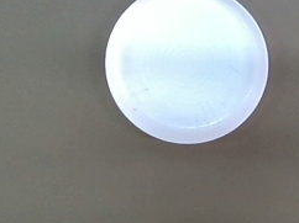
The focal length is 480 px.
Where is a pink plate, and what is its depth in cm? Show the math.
Pixel: (188, 63)
Edge pixels: (105, 64), (268, 64)
Size in pixels = 268 − 105 = 163 px
Physical size ≈ 18.6 cm
Distance from the camera = focal length × physical size ÷ size in pixels = 480 × 18.6 ÷ 163 = 54.8 cm
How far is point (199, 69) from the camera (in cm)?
55.8
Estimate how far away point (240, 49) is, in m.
0.551
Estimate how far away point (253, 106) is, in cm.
55.4
